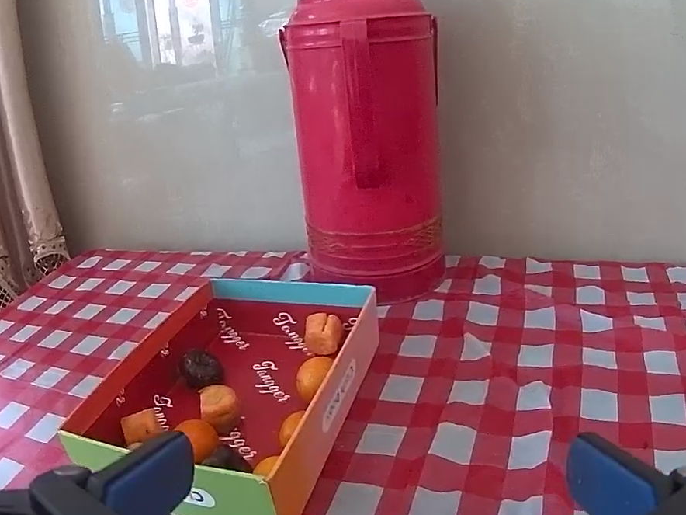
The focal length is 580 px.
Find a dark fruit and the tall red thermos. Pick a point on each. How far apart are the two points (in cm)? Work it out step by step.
Dark fruit: pixel (201, 368), depth ≈ 47.5 cm
Tall red thermos: pixel (370, 131), depth ≈ 51.5 cm
Offset in the image plane ≈ 25.6 cm
Depth offset = 51.5 - 47.5 = 4.0 cm
Total distance = √(offset in the image plane² + depth offset²) = √(25.6² + 4.0²) = 25.9 cm
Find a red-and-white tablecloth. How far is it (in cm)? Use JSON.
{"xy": [669, 380], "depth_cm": 44.5}
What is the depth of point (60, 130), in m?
0.80
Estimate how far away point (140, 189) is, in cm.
80.7
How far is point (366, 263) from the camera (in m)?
0.59
